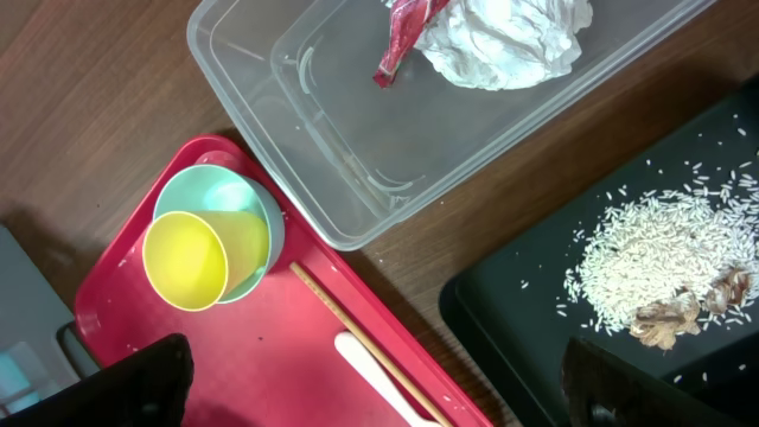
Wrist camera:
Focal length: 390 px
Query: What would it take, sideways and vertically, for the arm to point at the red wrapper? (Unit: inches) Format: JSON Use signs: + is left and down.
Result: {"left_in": -1, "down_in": -3}
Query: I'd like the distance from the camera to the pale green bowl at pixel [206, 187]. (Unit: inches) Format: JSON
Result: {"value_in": 14}
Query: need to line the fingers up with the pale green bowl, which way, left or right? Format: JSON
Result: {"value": "left"}
